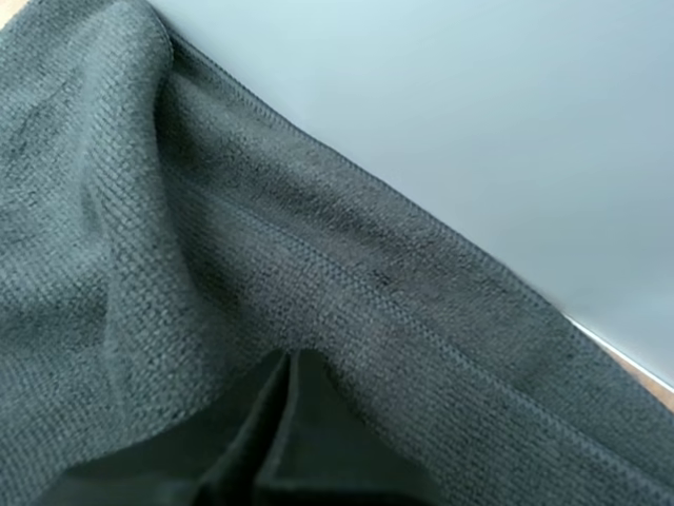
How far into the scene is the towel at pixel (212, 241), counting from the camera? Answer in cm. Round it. Approx. 13 centimetres.
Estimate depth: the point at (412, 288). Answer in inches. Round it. Approx. 5 inches.
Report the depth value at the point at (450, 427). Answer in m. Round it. Approx. 0.11 metres.
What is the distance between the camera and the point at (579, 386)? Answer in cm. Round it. Approx. 11 centimetres.
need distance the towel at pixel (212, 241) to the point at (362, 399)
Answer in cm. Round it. Approx. 6 centimetres.
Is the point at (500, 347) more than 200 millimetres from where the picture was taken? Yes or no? No.
